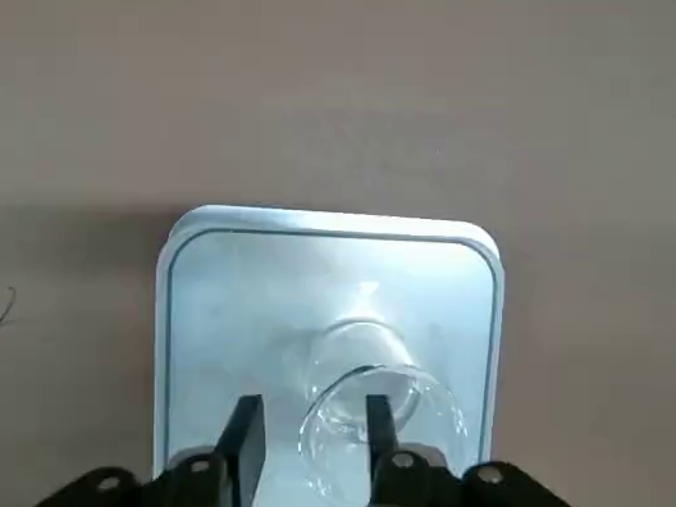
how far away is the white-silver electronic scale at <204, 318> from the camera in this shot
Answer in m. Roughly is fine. Roughly 0.20m.
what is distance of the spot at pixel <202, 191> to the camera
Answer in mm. I'd estimate 227mm.
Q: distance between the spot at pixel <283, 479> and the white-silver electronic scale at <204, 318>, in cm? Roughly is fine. roughly 8cm
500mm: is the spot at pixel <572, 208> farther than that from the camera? no
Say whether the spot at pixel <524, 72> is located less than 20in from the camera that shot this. yes
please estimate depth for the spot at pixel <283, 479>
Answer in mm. Maybe 216mm.
